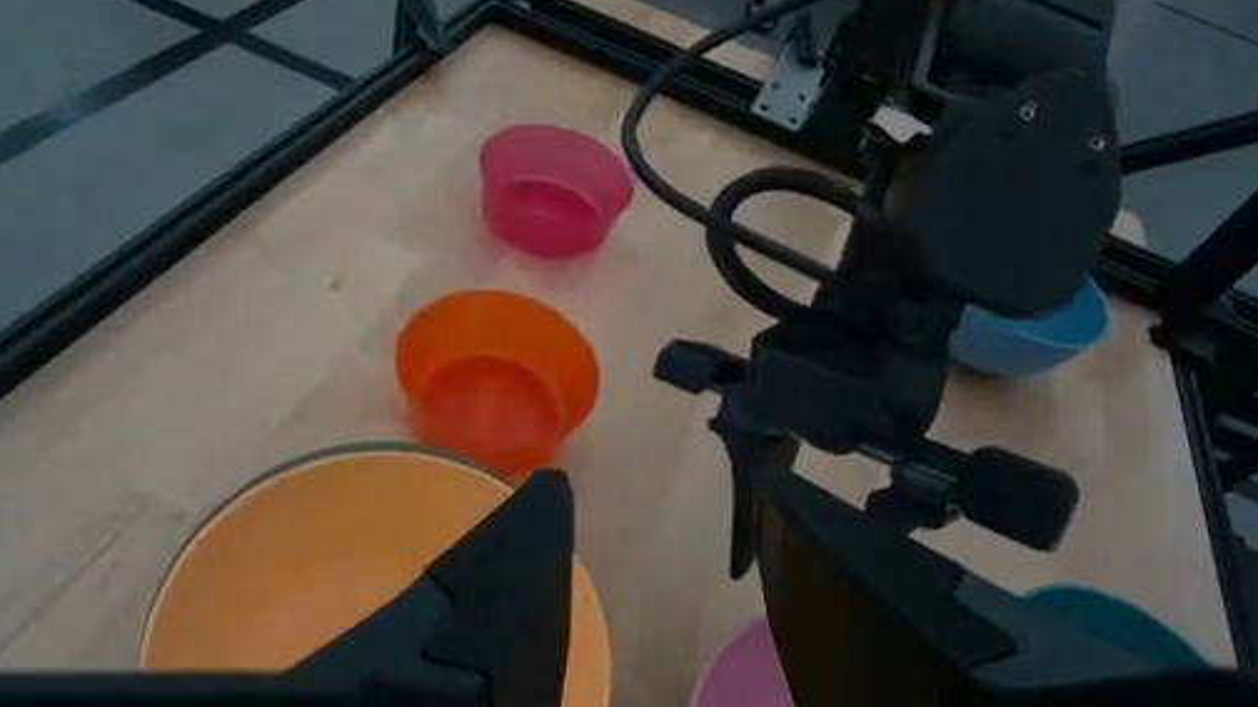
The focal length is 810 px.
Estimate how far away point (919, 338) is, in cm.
30.5
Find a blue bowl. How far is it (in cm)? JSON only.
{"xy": [1002, 346], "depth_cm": 58.6}
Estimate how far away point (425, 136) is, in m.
0.67
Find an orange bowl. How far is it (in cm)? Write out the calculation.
Position in the image: (497, 365)
Opposite edges: (398, 340), (586, 413)
Span in the image = sqrt((586 - 398)**2 + (413 - 340)**2) = 202 px
True span ~ 11.9 cm
Depth = focal length * true span / span in the image = 810 * 11.9 / 202 = 47.7 cm
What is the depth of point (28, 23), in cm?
178.5
